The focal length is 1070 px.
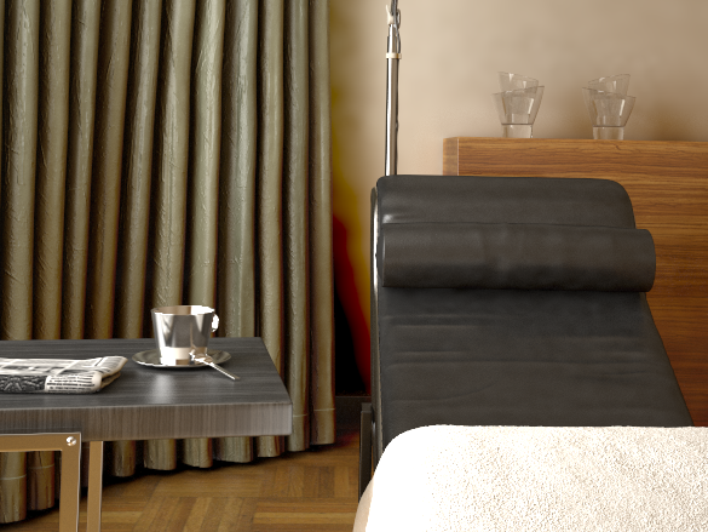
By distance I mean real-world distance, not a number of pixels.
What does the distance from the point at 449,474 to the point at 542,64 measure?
232 centimetres

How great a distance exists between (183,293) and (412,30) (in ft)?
3.59

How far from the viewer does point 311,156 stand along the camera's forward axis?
3.10 m

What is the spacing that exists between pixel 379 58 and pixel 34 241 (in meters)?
1.28

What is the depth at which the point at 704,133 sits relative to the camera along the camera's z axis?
3.36 meters

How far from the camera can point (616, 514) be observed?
45.6 inches

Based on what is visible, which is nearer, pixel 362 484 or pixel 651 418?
pixel 651 418

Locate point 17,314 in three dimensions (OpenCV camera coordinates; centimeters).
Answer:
(-75, 10, 246)

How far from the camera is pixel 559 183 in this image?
2406 mm

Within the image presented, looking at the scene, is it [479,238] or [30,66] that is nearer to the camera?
[479,238]

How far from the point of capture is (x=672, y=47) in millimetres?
3324

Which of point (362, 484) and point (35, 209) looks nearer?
point (362, 484)

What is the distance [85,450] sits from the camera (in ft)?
8.99

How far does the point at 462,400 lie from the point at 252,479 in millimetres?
1048

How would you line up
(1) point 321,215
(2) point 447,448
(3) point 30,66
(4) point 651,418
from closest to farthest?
(2) point 447,448 < (4) point 651,418 < (3) point 30,66 < (1) point 321,215

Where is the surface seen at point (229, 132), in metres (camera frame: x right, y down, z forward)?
(-0.34, -0.36, 2.92)

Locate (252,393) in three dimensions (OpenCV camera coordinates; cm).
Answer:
(-14, 17, 150)

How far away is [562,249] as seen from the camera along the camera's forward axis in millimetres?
2170

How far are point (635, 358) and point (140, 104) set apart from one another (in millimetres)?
1383

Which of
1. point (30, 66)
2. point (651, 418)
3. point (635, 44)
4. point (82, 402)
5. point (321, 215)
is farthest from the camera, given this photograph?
point (635, 44)

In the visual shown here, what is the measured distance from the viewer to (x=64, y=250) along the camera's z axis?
8.55 ft

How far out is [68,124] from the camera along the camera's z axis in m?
2.58

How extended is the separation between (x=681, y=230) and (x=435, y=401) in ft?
4.11
